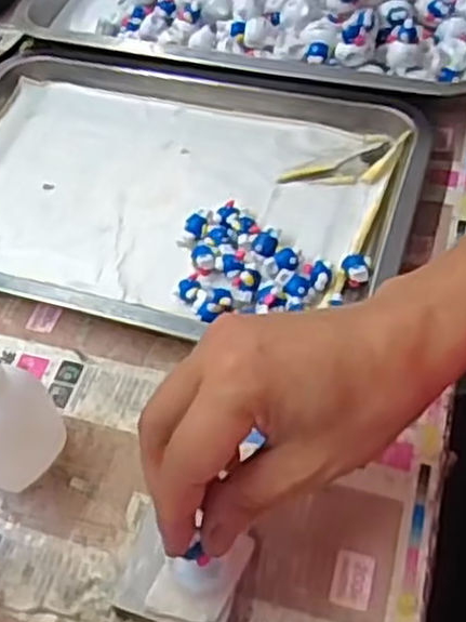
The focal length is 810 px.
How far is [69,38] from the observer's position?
56.0 cm

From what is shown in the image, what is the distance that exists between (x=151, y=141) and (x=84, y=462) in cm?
23.8

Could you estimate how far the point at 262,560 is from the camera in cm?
36.5

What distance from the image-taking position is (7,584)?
14.36 inches

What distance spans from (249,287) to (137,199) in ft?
0.36

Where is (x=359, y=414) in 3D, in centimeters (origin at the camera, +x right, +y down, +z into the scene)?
(4.5, 3.7, 30.0)

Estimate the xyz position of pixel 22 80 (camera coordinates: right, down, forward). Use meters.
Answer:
(-0.155, -0.170, 0.578)

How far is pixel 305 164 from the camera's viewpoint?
518mm

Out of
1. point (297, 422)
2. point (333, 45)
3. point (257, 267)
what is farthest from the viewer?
point (333, 45)

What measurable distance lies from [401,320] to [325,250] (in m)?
0.15

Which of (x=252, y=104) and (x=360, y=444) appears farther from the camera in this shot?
(x=252, y=104)

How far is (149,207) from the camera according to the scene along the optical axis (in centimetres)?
50.5

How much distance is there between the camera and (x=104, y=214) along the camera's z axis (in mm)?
502

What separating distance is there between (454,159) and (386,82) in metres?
0.07

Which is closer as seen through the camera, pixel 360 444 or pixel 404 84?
pixel 360 444

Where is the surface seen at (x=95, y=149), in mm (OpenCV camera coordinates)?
(-94, -111, 546)

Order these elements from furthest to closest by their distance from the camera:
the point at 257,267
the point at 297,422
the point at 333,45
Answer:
the point at 333,45 → the point at 257,267 → the point at 297,422

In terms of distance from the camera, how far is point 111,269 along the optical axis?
0.47 m

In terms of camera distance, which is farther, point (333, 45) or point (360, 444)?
point (333, 45)

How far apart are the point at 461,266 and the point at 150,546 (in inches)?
7.00

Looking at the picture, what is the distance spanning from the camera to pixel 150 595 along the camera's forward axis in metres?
0.35

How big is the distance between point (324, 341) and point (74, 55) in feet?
1.19

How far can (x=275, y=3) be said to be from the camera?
1.917 ft
